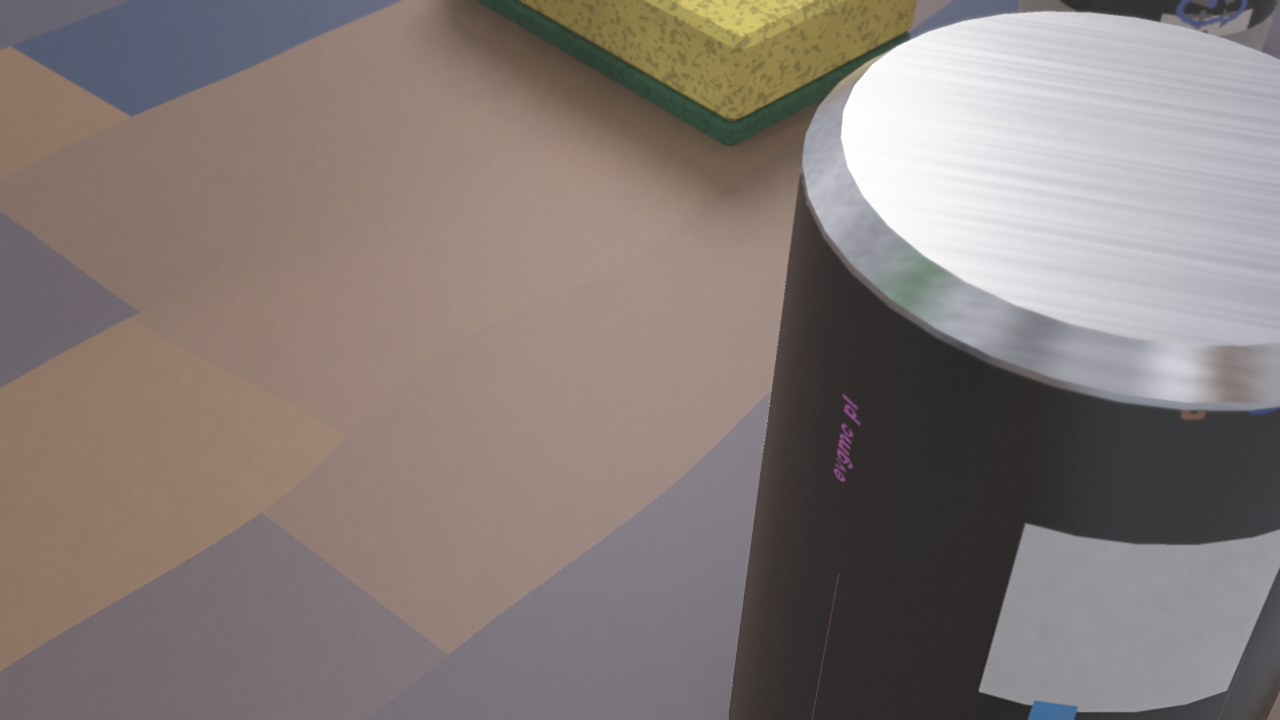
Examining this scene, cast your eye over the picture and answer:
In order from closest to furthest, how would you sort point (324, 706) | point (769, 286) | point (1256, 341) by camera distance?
point (1256, 341) → point (324, 706) → point (769, 286)

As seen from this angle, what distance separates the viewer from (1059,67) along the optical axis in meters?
0.210

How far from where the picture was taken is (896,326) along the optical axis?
0.594ft

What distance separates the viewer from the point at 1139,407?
171mm

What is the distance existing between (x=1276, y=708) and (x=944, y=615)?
0.106 meters

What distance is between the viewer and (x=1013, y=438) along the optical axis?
17.8 cm

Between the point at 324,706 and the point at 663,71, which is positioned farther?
the point at 663,71

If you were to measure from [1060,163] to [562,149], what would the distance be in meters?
0.205

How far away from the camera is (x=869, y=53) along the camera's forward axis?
0.414 meters

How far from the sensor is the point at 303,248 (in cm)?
35.5

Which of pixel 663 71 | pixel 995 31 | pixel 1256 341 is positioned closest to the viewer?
pixel 1256 341

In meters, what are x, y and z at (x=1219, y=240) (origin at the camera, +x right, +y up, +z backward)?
(0.062, 0.013, -0.184)

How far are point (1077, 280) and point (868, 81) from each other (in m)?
0.041

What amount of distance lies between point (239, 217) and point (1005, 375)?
0.225 metres

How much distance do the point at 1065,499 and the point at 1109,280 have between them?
23 mm

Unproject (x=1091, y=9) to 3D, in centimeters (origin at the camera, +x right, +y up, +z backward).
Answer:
(10.8, 8.4, -41.3)

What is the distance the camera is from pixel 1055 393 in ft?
0.567

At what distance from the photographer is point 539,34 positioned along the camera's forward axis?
0.422 meters

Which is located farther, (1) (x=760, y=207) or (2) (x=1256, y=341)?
(1) (x=760, y=207)

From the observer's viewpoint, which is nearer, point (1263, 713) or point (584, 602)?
point (1263, 713)

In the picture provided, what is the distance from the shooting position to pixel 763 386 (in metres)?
0.330

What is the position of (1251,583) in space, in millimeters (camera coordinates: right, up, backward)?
(67, -25, -191)
